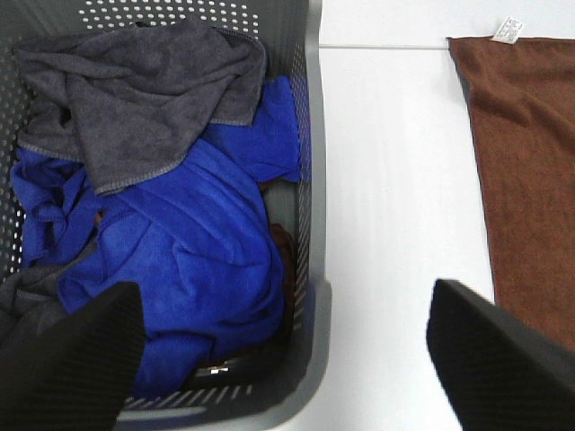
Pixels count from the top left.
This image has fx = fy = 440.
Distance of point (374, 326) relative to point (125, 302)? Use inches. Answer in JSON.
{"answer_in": 14.5}
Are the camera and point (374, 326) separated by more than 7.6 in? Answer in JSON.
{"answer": true}
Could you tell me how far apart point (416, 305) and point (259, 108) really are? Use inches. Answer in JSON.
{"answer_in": 10.0}
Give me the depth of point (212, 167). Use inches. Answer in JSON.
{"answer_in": 16.4}
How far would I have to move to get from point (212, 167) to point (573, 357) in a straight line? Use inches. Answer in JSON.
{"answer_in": 14.2}
